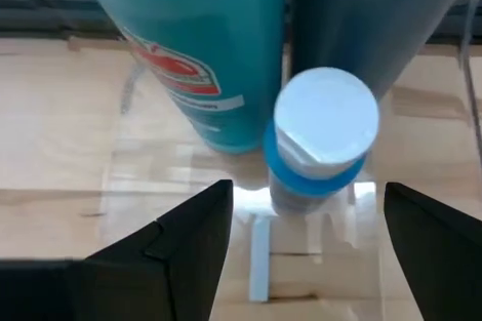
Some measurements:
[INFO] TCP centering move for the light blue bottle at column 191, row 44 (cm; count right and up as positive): (-3.2, 4.9)
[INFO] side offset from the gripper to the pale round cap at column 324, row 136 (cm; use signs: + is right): 0.1
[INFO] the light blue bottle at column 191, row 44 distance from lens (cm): 8.0
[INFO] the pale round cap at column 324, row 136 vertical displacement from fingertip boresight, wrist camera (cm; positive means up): 2.7
